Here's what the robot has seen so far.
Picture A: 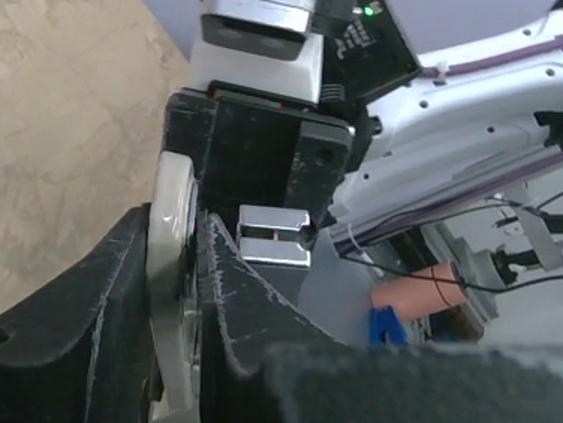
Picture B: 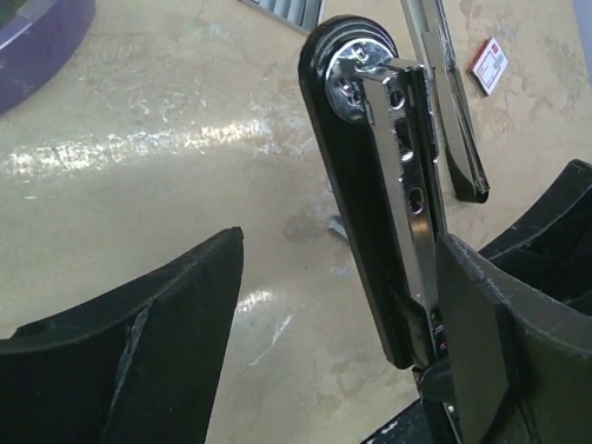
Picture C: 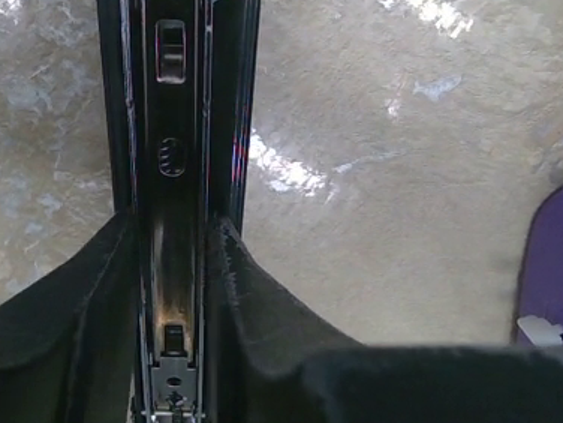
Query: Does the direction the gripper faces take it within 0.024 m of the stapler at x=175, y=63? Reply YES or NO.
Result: NO
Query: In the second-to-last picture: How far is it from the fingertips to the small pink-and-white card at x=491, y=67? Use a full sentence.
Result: The small pink-and-white card at x=491, y=67 sits 0.450 m from the gripper's fingertips.
